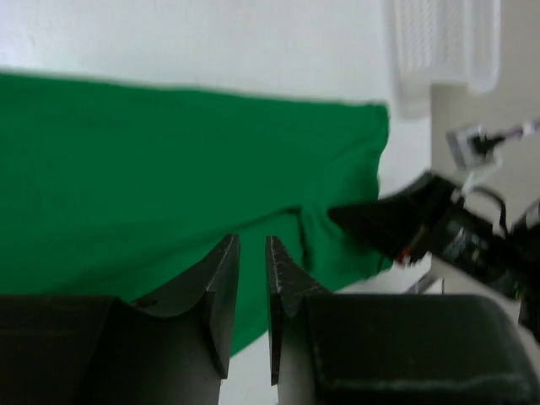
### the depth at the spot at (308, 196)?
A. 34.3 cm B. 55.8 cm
A. 34.3 cm

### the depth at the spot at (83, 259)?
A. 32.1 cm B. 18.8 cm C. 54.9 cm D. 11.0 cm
B. 18.8 cm

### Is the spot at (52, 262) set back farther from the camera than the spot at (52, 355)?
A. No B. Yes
B. Yes

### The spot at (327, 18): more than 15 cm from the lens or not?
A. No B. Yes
B. Yes

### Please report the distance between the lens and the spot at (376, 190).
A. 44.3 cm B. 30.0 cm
A. 44.3 cm

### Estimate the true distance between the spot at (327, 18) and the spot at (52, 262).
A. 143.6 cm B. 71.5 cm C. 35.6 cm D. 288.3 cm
C. 35.6 cm

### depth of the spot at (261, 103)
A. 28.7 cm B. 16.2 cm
A. 28.7 cm

